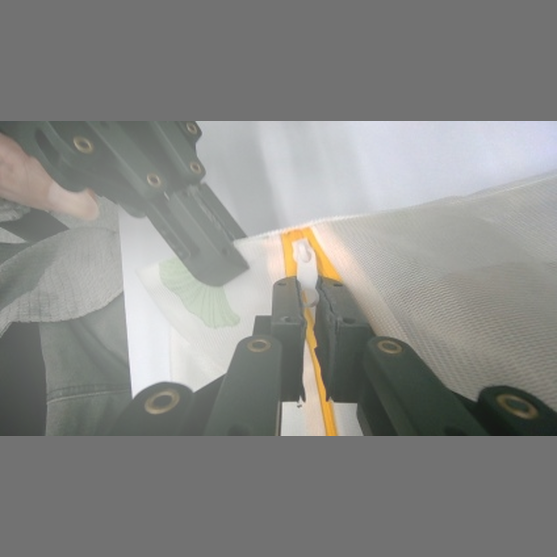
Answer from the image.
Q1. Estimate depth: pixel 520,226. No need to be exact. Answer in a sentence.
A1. The camera is 14 centimeters from pixel 520,226.

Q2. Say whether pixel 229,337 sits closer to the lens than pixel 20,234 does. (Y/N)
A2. Y.

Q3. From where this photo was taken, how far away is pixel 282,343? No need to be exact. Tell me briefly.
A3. Close to 8 centimeters.

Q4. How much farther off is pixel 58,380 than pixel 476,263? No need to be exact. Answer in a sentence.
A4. It's 12 centimeters farther away.

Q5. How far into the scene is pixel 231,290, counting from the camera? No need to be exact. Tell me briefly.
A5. Somewhere near 15 centimeters.

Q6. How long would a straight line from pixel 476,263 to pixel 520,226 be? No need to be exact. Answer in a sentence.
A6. That's roughly 3 centimeters.

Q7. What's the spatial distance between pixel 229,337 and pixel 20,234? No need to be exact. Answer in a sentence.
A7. The distance is about 40 centimeters.

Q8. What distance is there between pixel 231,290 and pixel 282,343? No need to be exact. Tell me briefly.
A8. ~7 centimeters

